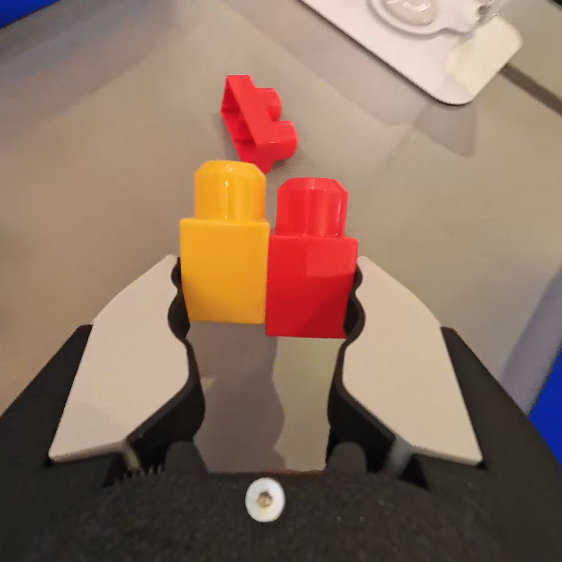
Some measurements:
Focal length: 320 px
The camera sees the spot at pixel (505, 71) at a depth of thirty-four centimetres.
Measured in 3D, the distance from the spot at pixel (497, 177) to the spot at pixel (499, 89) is eleven centimetres.
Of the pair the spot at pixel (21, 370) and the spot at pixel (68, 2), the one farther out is the spot at pixel (68, 2).
